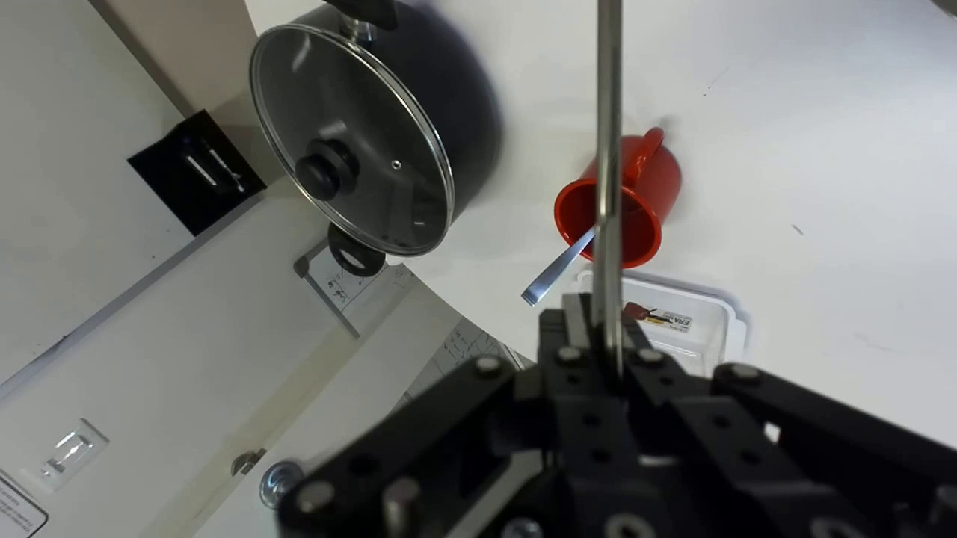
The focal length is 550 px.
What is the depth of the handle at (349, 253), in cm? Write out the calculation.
True span ≈ 7.1 cm
Edge pixels: (328, 241), (379, 270)
Span in pixels = √((379 - 328)² + (270 - 241)²) = 59 px
Depth = focal length × true span / span in pixels = 550 × 7.1 / 59 = 66.2 cm
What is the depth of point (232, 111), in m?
1.304
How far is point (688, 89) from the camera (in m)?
0.419
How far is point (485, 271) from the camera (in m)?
0.709
